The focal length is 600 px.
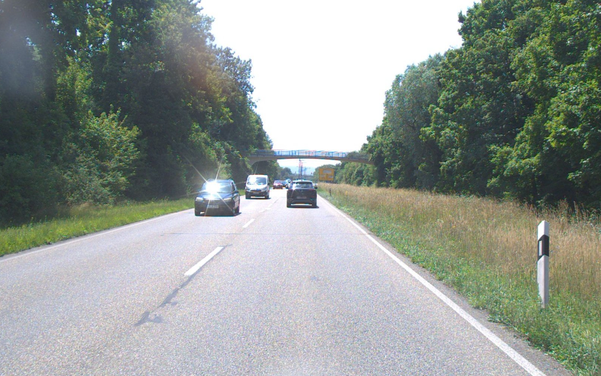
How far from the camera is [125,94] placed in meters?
47.6

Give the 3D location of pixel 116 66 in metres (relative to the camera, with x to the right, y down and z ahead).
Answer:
(-13.80, -8.73, 45.48)

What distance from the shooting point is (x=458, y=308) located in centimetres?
745

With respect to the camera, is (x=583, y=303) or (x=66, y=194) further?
(x=66, y=194)

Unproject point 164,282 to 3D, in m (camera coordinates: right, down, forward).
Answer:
(-2.05, 1.35, 9.15)

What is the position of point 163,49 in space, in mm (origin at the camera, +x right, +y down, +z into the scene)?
(-9867, -9494, 43408)

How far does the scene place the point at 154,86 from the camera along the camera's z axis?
43.7 metres

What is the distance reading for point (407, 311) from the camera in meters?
7.18

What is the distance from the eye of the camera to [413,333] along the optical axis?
20.0 feet

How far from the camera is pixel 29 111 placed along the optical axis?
30.0 metres

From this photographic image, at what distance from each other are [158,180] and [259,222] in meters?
23.5

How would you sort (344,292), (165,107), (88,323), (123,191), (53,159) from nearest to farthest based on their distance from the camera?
(88,323)
(344,292)
(53,159)
(123,191)
(165,107)

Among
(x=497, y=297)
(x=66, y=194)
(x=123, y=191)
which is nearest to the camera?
(x=497, y=297)

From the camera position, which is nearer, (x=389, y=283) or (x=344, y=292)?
(x=344, y=292)

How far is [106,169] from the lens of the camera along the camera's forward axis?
108 ft

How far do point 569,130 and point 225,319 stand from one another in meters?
20.8

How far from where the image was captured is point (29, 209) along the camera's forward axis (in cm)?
2162

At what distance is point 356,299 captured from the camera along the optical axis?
7.80 m

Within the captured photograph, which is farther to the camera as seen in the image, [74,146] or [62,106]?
[62,106]

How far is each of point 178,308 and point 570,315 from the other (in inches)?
174

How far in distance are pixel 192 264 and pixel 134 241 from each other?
4586mm

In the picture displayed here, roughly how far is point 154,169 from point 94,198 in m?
11.1

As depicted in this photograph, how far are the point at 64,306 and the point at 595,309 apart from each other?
6.50m
